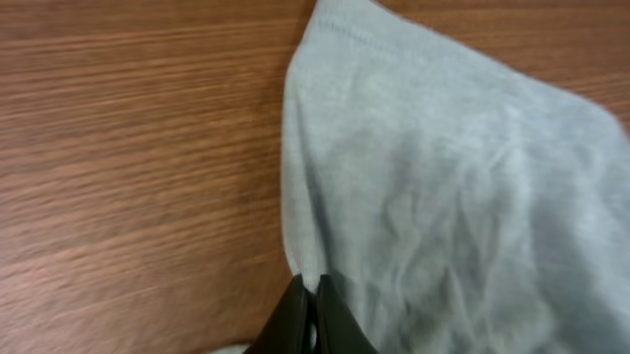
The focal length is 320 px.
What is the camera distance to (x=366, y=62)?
0.131 metres

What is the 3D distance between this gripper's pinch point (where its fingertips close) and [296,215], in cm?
2.6

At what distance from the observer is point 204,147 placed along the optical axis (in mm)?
112

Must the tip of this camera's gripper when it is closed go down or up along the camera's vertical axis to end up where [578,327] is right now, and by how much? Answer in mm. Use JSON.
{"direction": "down", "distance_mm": 23}

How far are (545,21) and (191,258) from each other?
0.679ft

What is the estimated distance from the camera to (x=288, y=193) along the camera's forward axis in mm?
111

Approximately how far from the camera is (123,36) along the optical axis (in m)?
0.115

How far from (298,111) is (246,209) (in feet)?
0.134

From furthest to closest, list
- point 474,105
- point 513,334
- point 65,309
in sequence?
point 474,105 → point 513,334 → point 65,309

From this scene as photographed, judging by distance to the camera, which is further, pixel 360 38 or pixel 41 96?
pixel 360 38

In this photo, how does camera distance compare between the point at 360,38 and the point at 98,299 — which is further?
the point at 360,38

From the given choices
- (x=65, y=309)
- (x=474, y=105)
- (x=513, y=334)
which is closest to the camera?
(x=65, y=309)

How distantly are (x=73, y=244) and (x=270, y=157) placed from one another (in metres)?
0.066

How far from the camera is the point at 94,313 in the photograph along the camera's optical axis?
0.092 m

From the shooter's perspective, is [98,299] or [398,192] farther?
[398,192]

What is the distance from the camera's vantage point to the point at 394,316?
0.108 metres

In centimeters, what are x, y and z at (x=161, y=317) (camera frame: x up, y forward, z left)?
(-4.2, 9.6, 4.6)

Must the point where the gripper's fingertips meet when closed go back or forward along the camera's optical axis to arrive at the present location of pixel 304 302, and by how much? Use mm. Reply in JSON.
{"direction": "back", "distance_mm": 19}

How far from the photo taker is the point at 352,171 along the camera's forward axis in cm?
11.8

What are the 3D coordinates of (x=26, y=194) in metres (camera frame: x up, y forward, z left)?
(-0.005, 0.096, 0.088)

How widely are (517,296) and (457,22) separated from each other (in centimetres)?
12.5

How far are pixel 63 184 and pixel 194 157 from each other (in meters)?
0.040

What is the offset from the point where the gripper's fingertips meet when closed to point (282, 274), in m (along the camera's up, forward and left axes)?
(0.001, 0.012, 0.010)

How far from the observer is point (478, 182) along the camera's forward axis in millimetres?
126

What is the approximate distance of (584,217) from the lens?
5.12 inches

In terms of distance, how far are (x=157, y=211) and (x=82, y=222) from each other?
2.2cm

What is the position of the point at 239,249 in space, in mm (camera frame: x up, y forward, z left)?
(-24, 106, 25)
